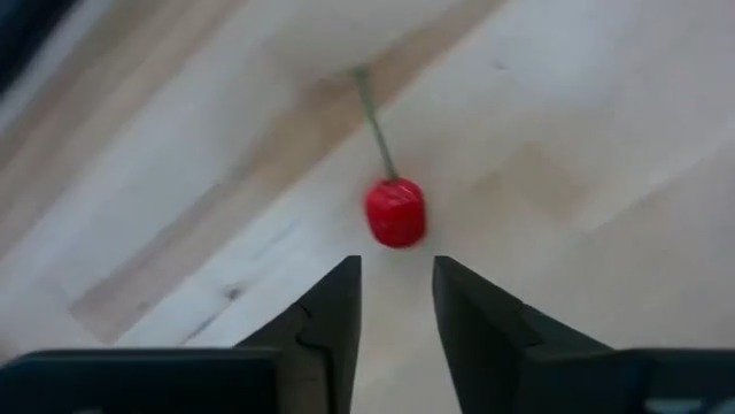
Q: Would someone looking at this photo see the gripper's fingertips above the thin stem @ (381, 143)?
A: no
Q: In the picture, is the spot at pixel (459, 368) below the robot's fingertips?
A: yes
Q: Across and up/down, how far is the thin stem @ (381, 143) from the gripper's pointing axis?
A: left 6 mm, up 32 mm
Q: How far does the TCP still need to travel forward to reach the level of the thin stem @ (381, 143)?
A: 42 mm
